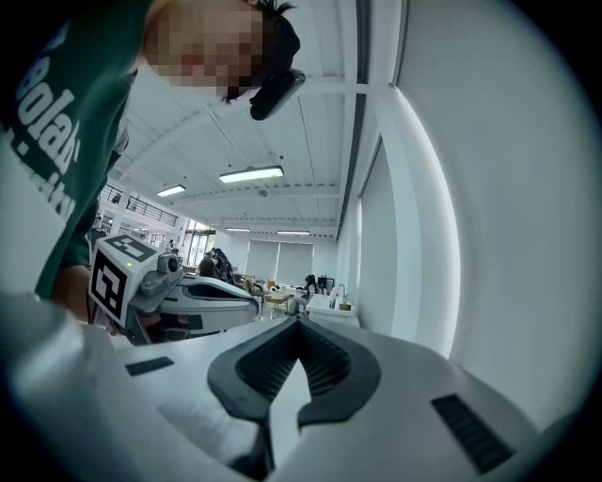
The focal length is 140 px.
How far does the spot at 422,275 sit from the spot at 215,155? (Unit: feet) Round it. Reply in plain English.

The distance of the spot at 215,155 from the spot at 422,275 is about 9 feet.

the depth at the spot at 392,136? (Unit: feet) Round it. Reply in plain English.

In this image, the depth of the spot at 392,136 is roughly 2 feet.

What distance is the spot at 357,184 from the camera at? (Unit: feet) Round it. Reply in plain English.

The camera sees the spot at 357,184 at a depth of 6 feet.

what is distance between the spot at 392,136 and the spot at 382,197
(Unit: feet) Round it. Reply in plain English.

Going straight from the spot at 392,136 to the spot at 382,197 covers 2 feet.

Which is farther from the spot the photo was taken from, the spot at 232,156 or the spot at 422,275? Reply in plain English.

From the camera's viewpoint, the farther of the spot at 232,156 and the spot at 422,275 is the spot at 232,156.

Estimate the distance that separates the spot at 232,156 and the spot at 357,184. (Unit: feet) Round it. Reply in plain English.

The distance of the spot at 232,156 from the spot at 357,184 is about 7 feet.

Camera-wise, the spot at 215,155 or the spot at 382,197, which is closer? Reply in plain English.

Out of the spot at 215,155 and the spot at 382,197, closest to the camera is the spot at 382,197.

